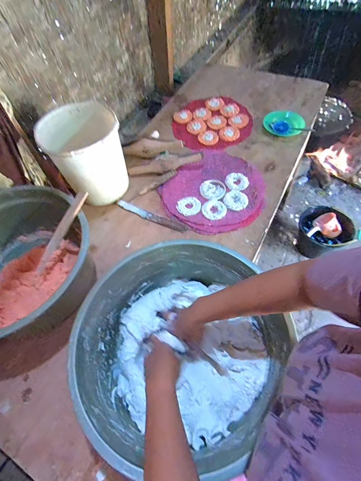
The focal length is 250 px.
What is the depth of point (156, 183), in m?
0.893
